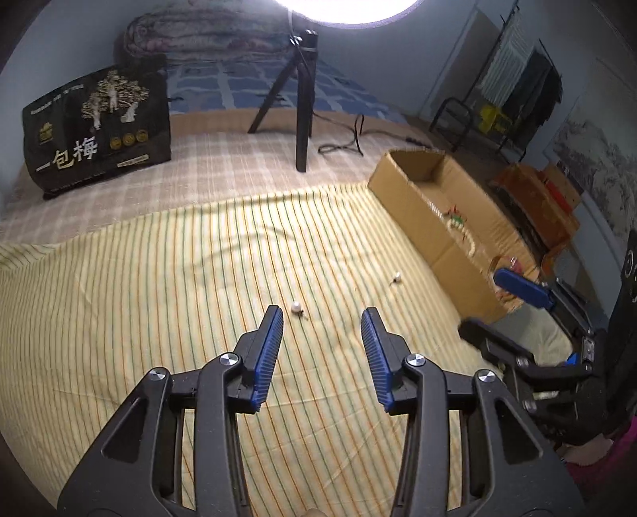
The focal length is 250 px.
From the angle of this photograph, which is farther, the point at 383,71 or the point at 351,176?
the point at 383,71

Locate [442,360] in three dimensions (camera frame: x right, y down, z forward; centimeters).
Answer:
(12.6, 11.2, 21.2)

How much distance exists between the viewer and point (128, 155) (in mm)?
232

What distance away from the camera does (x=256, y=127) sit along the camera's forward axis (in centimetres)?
36.1

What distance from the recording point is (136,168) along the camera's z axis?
0.251m

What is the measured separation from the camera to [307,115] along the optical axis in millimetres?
301

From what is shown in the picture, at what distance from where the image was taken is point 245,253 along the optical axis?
227 mm

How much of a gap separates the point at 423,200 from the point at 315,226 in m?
0.126

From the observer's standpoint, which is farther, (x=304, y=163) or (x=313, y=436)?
(x=304, y=163)

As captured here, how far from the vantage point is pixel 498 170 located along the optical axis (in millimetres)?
1806

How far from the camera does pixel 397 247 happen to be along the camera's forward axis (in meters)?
0.288

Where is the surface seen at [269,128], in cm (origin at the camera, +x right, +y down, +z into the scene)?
(-8.8, -21.5, 38.6)

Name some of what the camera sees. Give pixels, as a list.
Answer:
- black bag [100, 127]
- cardboard box [418, 191]
- clothes rack [514, 92]

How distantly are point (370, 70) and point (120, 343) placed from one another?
6.424 feet

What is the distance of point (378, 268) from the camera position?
0.852 feet

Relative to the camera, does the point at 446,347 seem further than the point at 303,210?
No

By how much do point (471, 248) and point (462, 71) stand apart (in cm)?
224.7

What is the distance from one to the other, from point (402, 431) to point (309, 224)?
23.0 cm
